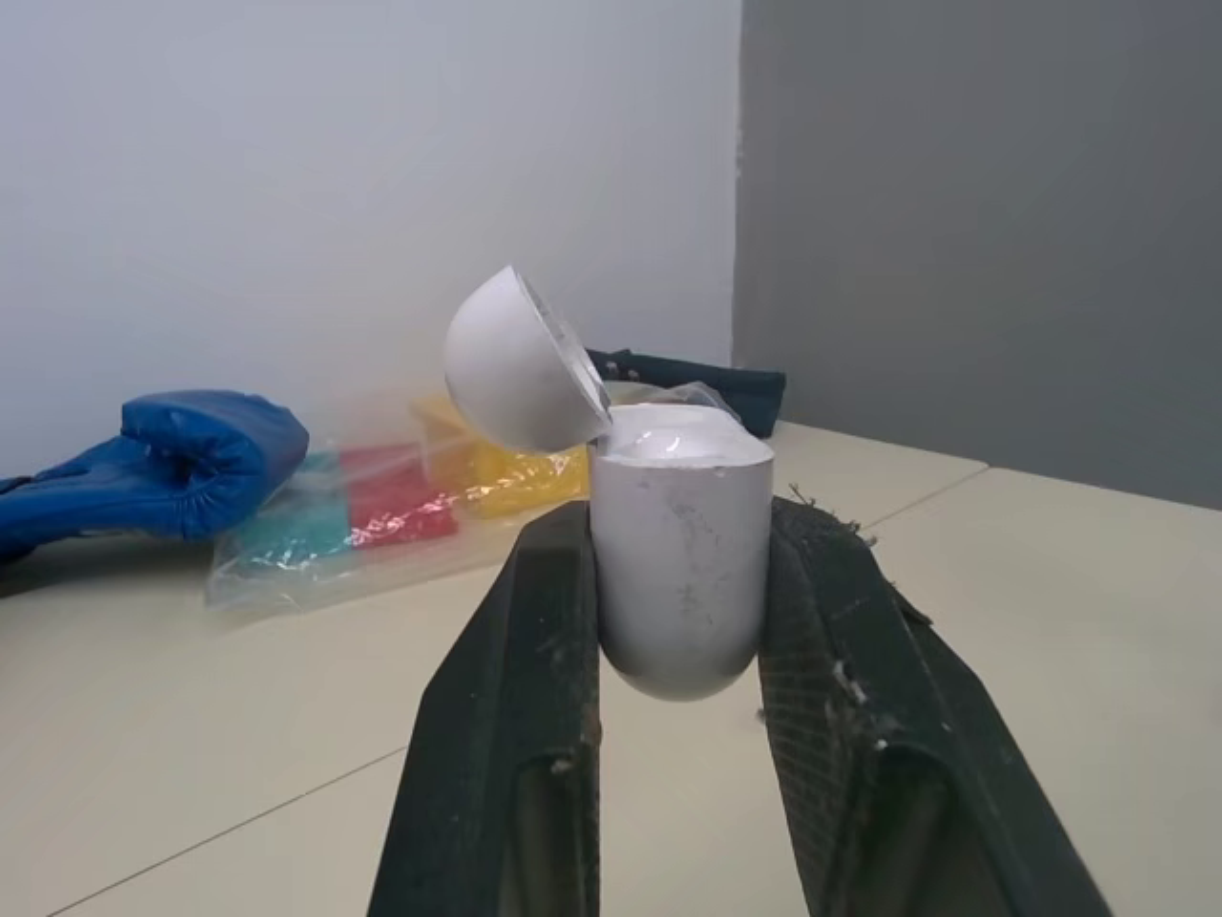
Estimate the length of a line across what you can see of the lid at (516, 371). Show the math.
Actual size ~ 1.9 cm
Opposite edges: (468, 299), (568, 448)
Apparent size = sqrt((568 - 468)**2 + (448 - 299)**2) = 179 px
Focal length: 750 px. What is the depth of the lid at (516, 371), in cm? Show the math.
Distance = focal length * actual size / apparent size = 750 * 1.9 / 179 = 8.0 cm
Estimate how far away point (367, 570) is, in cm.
46.9
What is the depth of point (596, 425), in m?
0.081
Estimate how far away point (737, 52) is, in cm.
89.1
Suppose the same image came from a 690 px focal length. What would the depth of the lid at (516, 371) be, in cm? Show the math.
Distance = focal length * actual size / apparent size = 690 * 1.9 / 179 = 7.3 cm
